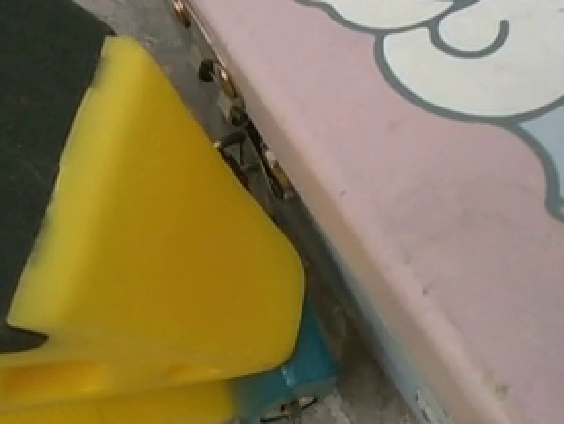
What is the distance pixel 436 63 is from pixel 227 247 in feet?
0.10

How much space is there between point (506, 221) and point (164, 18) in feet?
0.55

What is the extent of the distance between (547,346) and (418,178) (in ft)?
0.06

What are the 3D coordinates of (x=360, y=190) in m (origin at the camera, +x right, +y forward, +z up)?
(0.007, 0.068, 0.002)

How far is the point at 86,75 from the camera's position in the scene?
0.08 meters

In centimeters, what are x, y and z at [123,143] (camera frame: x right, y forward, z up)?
(-1.5, 7.6, 0.7)

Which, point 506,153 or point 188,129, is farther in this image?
point 188,129

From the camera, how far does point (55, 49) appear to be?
7.9 cm

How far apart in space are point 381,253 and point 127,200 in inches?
1.02

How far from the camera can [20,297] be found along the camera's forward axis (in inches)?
2.58

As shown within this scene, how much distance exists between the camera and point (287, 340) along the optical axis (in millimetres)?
94

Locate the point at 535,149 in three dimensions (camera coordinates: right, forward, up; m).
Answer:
(0.021, 0.063, 0.005)

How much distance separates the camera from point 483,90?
68 mm

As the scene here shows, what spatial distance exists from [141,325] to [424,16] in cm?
4.0

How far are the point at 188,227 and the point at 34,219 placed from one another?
0.02 metres

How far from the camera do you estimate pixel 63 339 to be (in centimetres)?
6.8

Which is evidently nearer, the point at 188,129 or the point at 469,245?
the point at 469,245

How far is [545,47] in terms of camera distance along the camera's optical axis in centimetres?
6.8

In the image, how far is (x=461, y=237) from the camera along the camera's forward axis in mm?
62

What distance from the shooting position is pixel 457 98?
0.07 meters
